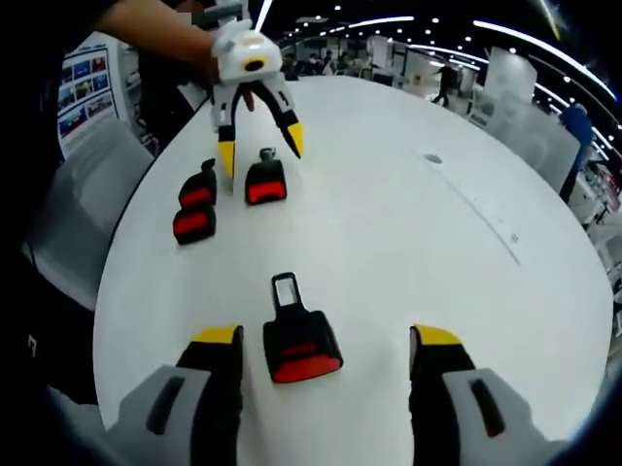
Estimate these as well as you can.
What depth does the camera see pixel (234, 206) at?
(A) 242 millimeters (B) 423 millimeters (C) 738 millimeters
A
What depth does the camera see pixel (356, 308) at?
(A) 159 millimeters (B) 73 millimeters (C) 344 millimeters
A
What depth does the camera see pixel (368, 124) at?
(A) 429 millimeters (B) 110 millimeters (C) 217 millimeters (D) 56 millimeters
A
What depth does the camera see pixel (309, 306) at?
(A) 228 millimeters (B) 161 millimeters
B
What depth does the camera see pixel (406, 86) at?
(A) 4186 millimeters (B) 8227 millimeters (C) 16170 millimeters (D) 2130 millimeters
A
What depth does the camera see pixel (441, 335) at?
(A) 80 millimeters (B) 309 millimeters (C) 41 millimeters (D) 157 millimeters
A
